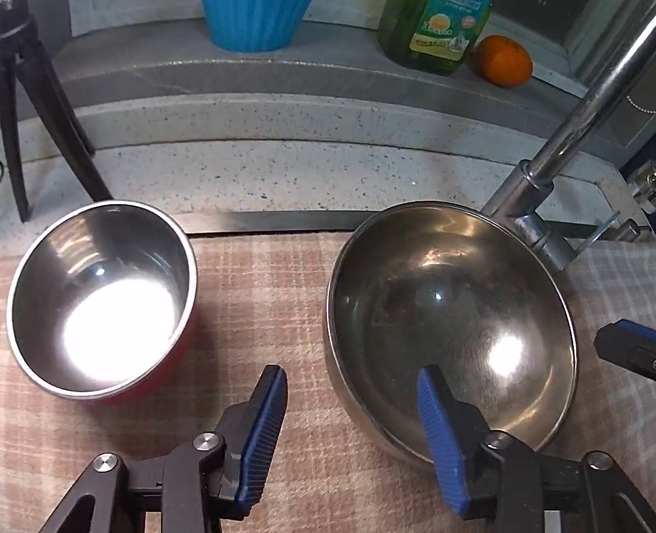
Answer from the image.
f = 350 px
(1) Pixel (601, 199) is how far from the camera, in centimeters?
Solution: The camera is 43.8 centimeters from pixel (601, 199).
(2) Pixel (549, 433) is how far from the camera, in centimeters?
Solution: The camera is 13.1 centimeters from pixel (549, 433).
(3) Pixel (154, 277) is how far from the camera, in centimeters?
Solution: The camera is 18.4 centimeters from pixel (154, 277).
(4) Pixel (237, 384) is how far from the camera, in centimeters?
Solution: The camera is 18.7 centimeters from pixel (237, 384).
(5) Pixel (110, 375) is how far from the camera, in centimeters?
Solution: The camera is 16.1 centimeters from pixel (110, 375).
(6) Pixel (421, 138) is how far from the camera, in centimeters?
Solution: The camera is 36.2 centimeters from pixel (421, 138).
